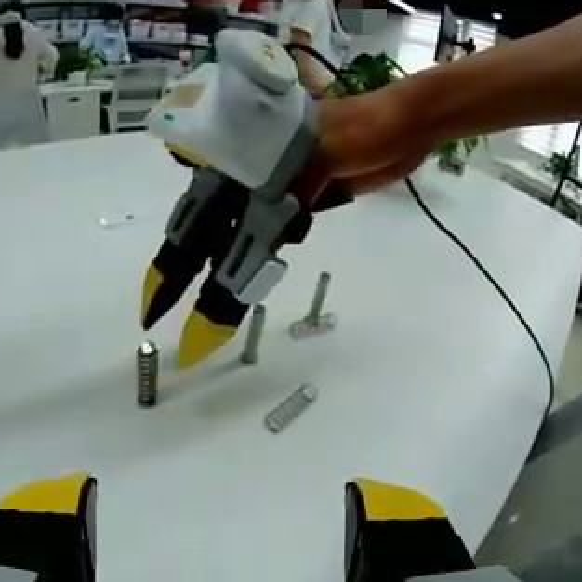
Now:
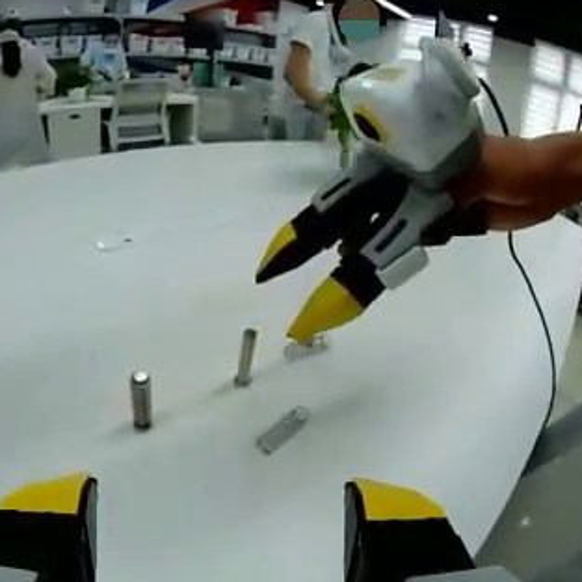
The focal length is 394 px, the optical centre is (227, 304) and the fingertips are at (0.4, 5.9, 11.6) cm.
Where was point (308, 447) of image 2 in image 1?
[314, 426]
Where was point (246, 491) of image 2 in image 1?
[250, 473]
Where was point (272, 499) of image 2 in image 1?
[278, 479]
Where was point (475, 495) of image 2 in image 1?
[481, 480]
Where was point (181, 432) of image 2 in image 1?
[186, 409]
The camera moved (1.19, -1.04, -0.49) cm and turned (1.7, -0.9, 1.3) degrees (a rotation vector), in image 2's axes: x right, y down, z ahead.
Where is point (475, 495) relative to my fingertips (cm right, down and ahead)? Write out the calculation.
Same point in image 1: (481, 480)
Lens distortion: too large to triangulate
Depth ≈ 25.6 cm
Right of the camera ≈ 20.9 cm
Down from the camera ≈ 16.2 cm
From the fingertips = (right, down, depth) - fingertips = (20.9, 16.2, 25.6) - (0.4, 5.9, 11.6) = (20.5, 10.3, 14.0) cm
Would closing now pinch that exact spot? no
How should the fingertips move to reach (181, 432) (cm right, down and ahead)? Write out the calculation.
Same point in image 1: (186, 409)
Lens distortion: too large to triangulate
Depth ≈ 30.5 cm
Right of the camera ≈ -3.8 cm
Down from the camera ≈ 10.3 cm
From the fingertips = (right, down, depth) - fingertips = (-3.8, 10.3, 30.5) - (0.4, 5.9, 11.6) = (-4.2, 4.4, 18.9) cm
Would closing now pinch that exact spot? no
